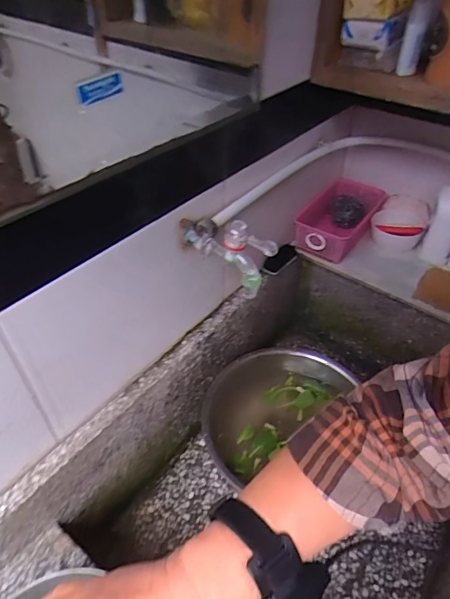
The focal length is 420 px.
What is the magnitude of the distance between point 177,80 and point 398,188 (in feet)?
1.707

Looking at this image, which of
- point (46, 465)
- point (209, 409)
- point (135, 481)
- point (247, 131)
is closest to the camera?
point (46, 465)

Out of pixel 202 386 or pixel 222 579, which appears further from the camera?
pixel 202 386

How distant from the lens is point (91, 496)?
565 millimetres

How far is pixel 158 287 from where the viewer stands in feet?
2.100

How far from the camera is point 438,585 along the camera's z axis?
1.829 ft

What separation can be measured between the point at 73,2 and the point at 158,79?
0.833 ft

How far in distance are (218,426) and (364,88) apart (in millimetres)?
553

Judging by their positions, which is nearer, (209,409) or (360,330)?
(209,409)

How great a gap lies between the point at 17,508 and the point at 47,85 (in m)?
1.221

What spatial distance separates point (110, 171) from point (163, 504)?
0.522 meters

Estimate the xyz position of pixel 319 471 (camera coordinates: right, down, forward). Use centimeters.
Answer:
(6.8, 12.5, 30.3)

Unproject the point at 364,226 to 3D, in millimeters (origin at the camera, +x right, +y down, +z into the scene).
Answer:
(260, -136, 783)

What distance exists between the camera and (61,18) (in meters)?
1.008

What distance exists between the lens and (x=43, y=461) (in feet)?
1.643

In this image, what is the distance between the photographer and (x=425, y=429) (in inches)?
11.18

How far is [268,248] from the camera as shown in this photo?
1.528 feet

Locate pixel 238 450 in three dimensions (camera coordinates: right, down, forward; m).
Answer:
(0.022, 0.250, 0.692)

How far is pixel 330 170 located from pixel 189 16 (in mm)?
346

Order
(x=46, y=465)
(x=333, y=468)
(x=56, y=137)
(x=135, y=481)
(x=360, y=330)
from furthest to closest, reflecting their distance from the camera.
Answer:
(x=56, y=137), (x=360, y=330), (x=135, y=481), (x=46, y=465), (x=333, y=468)

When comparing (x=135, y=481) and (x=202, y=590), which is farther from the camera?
(x=135, y=481)

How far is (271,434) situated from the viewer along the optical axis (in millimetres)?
701

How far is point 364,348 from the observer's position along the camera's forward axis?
85.1cm
